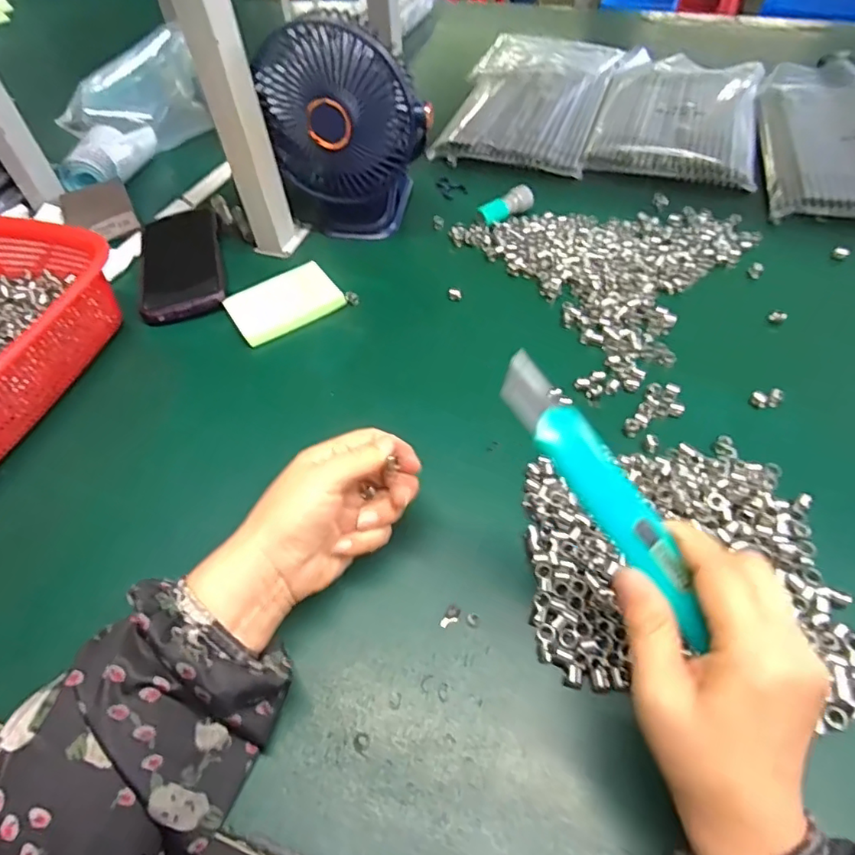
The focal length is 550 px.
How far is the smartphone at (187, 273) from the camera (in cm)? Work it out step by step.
Edges: (183, 211), (183, 320)
True span across the view ≈ 10.8 cm
Span in pixels = 320 - 211 = 109 px
Distance = focal length · true span / span in pixels = 550 · 10.8 / 109 = 54.5 cm
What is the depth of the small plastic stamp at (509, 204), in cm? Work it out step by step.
Edges: (484, 220), (533, 192)
True span across the view ≈ 5.9 cm
Span in pixels = √((533 - 484)² + (220 - 192)²) = 56 px
Distance = focal length · true span / span in pixels = 550 · 5.9 / 56 = 57.9 cm
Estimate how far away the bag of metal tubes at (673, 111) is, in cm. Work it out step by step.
Edges: (590, 135), (756, 158)
True span across the view ≈ 21.0 cm
Span in pixels = √((756 - 590)² + (158 - 135)²) = 168 px
Distance = focal length · true span / span in pixels = 550 · 21.0 / 168 = 68.8 cm
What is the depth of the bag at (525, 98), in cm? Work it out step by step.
Edges: (427, 148), (581, 176)
True span across the view ≈ 20.7 cm
Span in pixels = √((581 - 427)² + (176 - 148)²) = 157 px
Distance = focal length · true span / span in pixels = 550 · 20.7 / 157 = 72.5 cm
